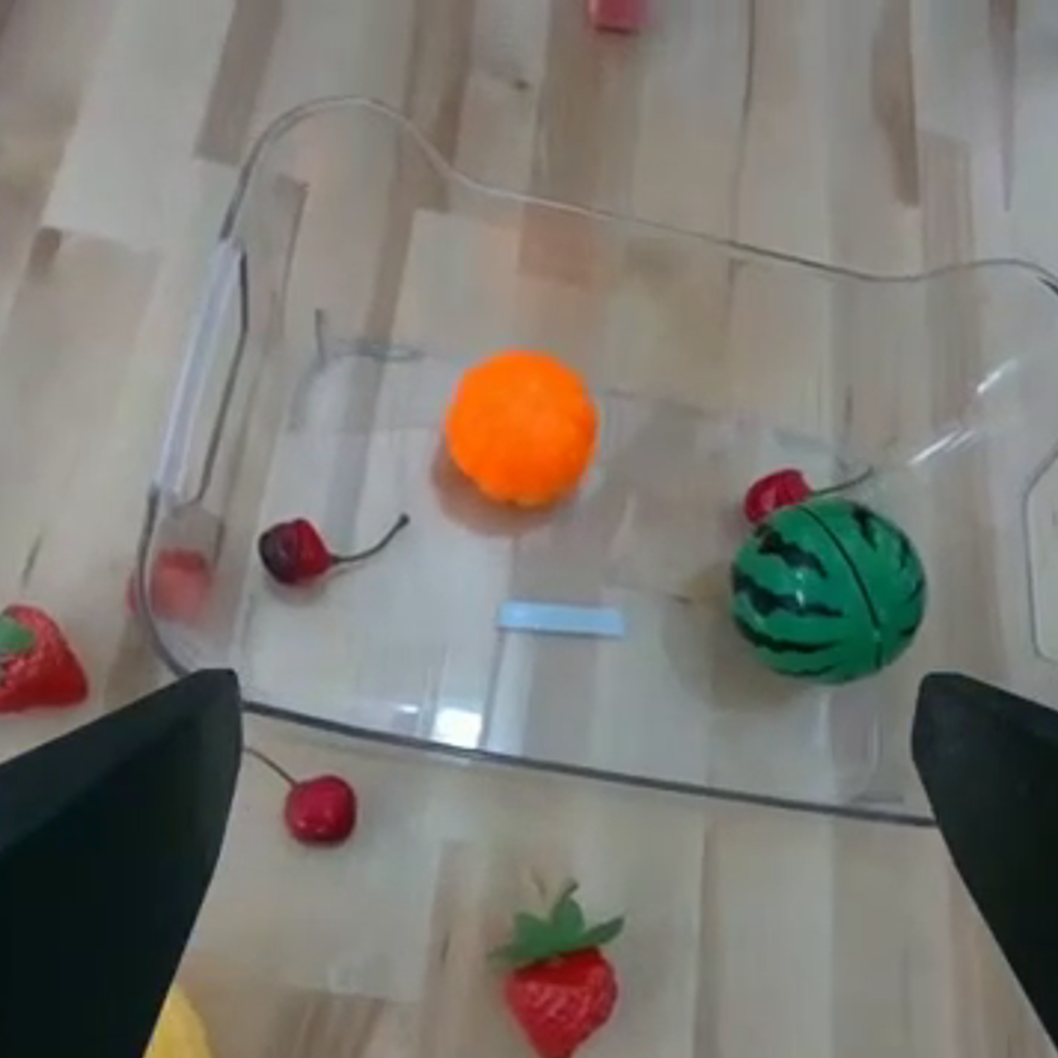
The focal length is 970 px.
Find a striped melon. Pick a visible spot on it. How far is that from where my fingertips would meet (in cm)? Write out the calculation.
Where the fingertips would meet: pixel (584, 721), depth ≈ 11.0 cm
Striped melon: pixel (827, 589), depth ≈ 30.1 cm
Forward = object depth − fingertip depth = 30.1 − 11.0 = 19.1 cm
Right of the fingertips ≈ 9.4 cm
Down from the fingertips ≈ -0.8 cm
Distance = √(forward² + right² + down²) = √(19.1² + 9.4² + (-0.8)²) = 21.3 cm
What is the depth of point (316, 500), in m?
0.349
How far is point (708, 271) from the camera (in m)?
0.427
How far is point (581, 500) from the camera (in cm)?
37.2
